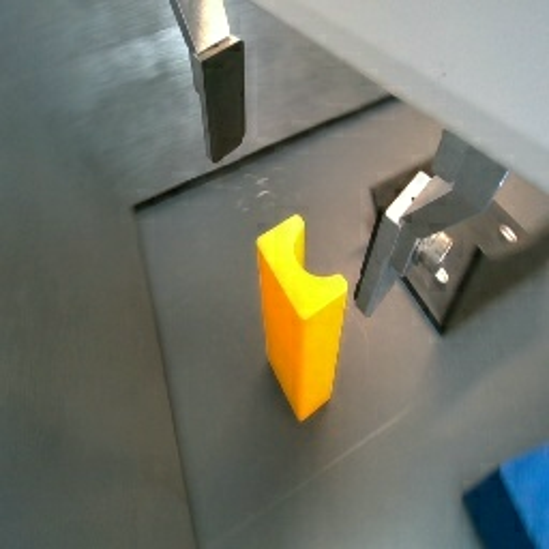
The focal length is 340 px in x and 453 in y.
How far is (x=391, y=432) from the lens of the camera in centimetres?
23.2

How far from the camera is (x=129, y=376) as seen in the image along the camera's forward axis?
0.23 meters

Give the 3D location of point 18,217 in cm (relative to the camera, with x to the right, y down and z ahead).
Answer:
(-17.6, -3.1, 23.4)

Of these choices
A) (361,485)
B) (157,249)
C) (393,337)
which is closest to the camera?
(361,485)

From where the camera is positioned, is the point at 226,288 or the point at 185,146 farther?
the point at 185,146

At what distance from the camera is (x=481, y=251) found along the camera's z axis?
0.679ft

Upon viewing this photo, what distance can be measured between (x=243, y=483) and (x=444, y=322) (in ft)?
0.57

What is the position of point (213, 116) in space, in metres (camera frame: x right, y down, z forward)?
(-0.022, -0.049, 0.136)

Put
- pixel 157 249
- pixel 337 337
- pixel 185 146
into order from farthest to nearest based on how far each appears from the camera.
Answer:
pixel 185 146, pixel 157 249, pixel 337 337

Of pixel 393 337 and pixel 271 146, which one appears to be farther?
pixel 271 146

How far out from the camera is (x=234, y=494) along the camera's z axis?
0.22 metres

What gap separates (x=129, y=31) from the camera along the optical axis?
33.7 cm

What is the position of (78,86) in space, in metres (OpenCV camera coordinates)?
(-0.187, -0.140, 0.327)

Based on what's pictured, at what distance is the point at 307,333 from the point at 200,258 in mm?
172

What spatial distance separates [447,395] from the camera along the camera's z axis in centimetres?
24.1

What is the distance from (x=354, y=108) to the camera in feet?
1.32

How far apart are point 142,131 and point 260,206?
5.29 inches

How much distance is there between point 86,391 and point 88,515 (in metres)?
0.06

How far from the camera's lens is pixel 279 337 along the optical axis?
20.9cm

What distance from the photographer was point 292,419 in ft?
0.79

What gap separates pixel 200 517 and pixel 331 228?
0.705ft

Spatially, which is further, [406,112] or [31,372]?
[406,112]

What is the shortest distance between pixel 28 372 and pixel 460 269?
1.036 feet
